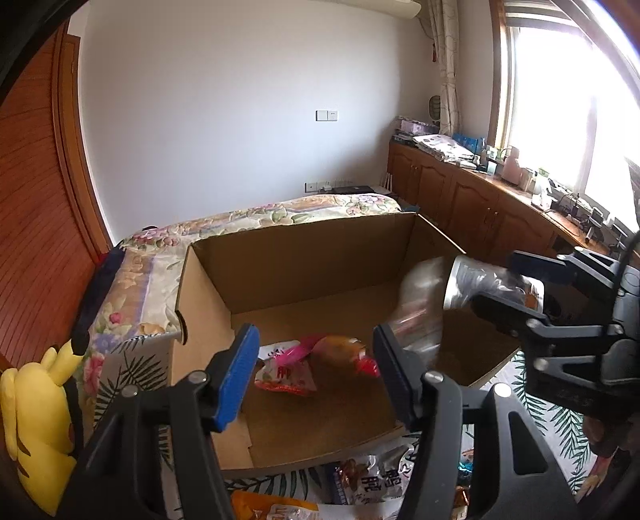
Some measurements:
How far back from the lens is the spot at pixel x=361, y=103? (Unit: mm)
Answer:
1656mm.
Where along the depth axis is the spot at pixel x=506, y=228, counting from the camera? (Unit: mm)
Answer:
1055mm.
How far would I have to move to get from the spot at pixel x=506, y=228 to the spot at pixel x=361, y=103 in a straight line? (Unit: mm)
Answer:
1439mm.
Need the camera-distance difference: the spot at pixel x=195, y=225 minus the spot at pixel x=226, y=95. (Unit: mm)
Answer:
-267mm.
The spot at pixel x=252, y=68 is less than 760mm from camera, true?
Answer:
No.
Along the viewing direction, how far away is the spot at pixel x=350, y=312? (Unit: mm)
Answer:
345mm.
